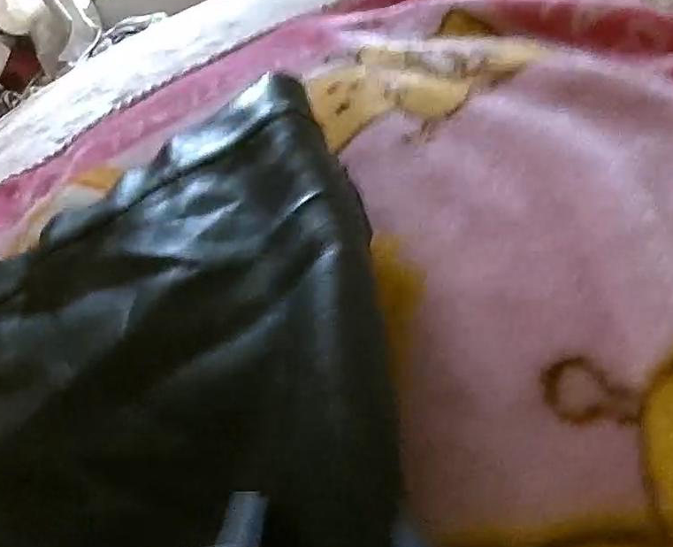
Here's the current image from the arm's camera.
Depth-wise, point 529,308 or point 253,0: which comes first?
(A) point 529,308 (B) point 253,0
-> A
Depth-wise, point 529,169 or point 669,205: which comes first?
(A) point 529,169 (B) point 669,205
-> B
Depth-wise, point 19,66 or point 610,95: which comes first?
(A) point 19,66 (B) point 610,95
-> B
